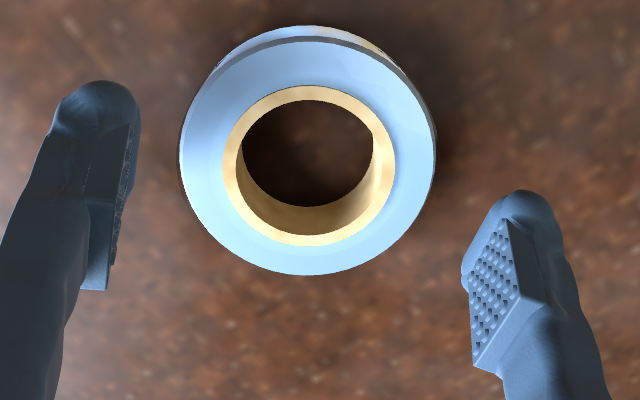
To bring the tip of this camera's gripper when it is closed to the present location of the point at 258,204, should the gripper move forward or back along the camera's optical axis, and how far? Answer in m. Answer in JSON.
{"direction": "forward", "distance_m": 0.020}

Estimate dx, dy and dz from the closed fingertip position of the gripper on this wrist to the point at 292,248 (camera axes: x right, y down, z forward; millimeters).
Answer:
(-7, 16, 20)

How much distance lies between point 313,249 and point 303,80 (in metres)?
0.048

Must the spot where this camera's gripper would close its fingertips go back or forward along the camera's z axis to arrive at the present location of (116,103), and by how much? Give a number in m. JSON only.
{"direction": "back", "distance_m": 0.022}

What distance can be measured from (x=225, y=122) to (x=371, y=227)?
4.9 centimetres

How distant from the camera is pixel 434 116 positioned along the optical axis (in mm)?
158

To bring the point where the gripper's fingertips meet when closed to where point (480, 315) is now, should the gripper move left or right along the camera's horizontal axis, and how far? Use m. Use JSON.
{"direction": "right", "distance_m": 0.037}

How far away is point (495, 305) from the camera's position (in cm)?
11.4

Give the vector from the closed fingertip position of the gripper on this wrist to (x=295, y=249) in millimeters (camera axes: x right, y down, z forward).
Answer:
(-6, 16, 20)

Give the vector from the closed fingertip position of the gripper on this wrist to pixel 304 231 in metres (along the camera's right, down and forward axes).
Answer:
(-0.003, 0.011, 0.019)

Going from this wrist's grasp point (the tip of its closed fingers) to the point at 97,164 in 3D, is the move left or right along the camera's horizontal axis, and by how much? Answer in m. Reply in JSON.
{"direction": "left", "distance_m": 0.039}

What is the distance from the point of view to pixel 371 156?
0.163 m

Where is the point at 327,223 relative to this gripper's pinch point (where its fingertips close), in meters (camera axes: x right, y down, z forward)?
(0.003, 0.009, 0.022)

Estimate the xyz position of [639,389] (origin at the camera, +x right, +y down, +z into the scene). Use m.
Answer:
(0.120, 0.071, 0.207)

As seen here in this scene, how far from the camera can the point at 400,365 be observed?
0.648 ft

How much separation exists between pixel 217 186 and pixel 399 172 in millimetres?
49

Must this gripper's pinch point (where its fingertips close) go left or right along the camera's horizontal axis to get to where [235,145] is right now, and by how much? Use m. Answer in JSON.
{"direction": "left", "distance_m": 0.020}

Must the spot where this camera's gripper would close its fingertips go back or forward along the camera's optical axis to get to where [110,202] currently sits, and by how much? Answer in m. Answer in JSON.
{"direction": "back", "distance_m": 0.042}

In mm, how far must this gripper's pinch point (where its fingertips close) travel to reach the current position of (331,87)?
26

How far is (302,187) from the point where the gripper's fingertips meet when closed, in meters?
0.031
